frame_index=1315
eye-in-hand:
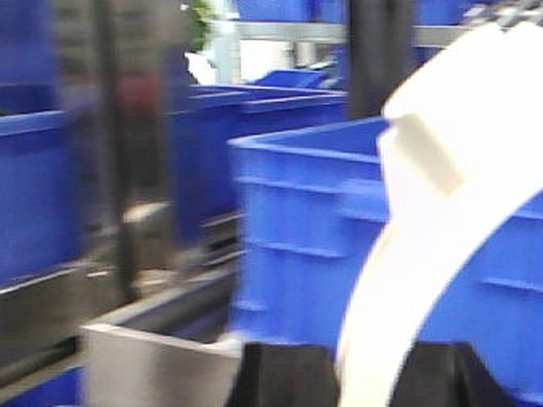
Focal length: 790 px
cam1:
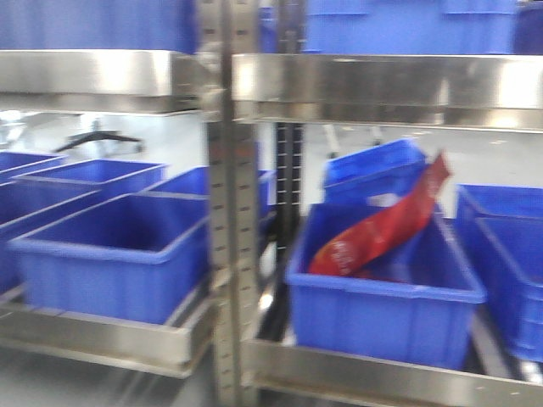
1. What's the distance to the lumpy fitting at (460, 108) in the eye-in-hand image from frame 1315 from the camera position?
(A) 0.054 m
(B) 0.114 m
(B)
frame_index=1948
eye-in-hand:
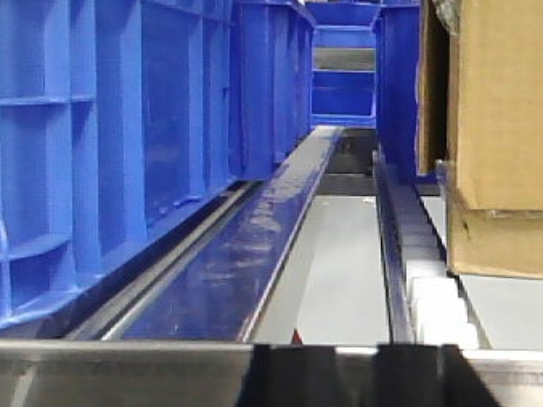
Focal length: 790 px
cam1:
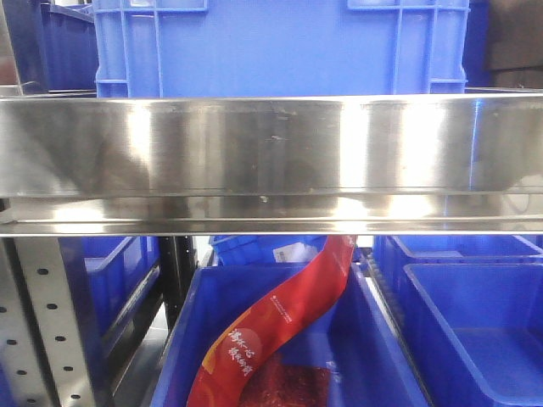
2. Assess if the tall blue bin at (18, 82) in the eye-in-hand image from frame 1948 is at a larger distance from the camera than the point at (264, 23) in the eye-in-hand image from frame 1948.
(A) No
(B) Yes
(A)
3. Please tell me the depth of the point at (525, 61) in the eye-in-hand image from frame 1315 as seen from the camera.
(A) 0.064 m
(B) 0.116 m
(B)
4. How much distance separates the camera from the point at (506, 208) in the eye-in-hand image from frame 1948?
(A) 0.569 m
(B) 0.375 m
(B)
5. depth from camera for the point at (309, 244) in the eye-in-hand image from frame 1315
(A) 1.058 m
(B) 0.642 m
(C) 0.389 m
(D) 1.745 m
(B)
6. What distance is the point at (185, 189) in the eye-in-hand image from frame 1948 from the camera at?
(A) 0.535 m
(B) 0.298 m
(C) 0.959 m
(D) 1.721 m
(A)
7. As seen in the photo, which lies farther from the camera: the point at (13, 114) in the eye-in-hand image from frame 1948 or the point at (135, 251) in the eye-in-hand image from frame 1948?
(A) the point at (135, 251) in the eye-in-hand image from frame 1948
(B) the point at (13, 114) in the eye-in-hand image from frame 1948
(A)
